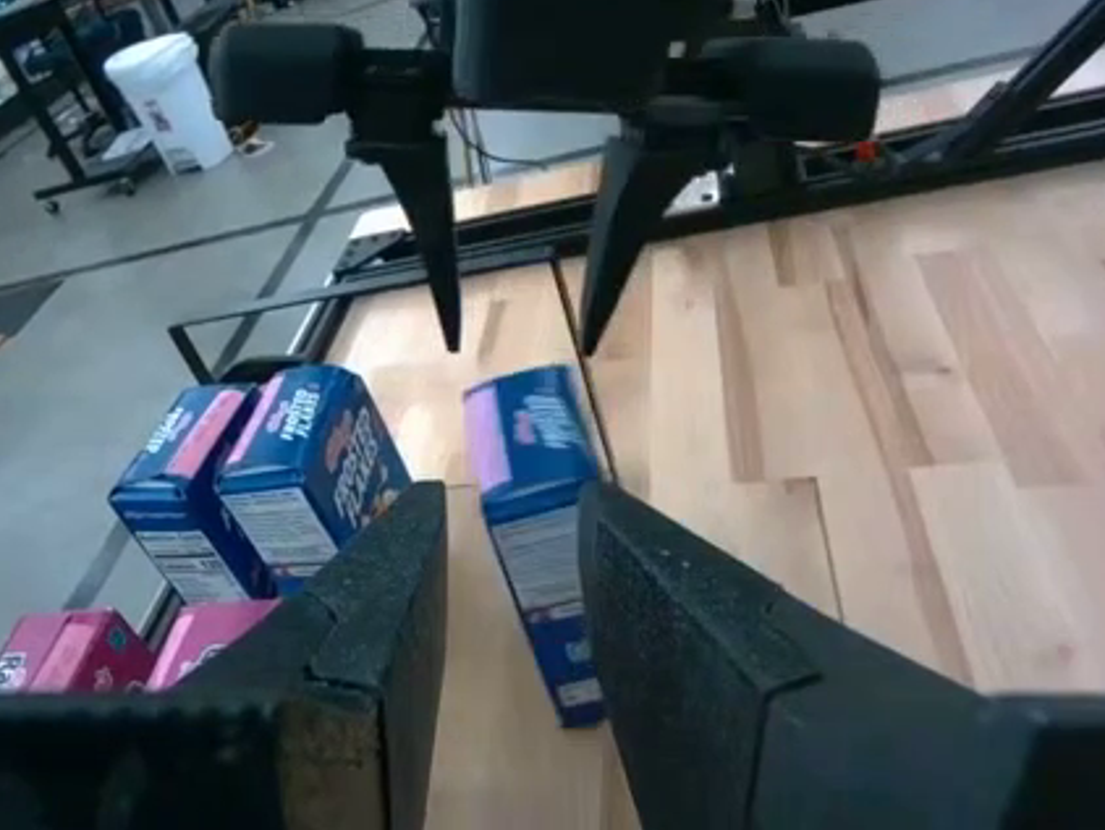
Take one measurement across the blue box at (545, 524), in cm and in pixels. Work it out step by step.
Physical span: about 14.2 cm
Edge pixels: (514, 373), (588, 727)
Span in the image = sqrt((588 - 514)^2 + (727 - 373)^2) = 362 px
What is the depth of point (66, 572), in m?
2.08
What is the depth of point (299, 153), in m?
4.09
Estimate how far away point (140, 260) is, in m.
3.59
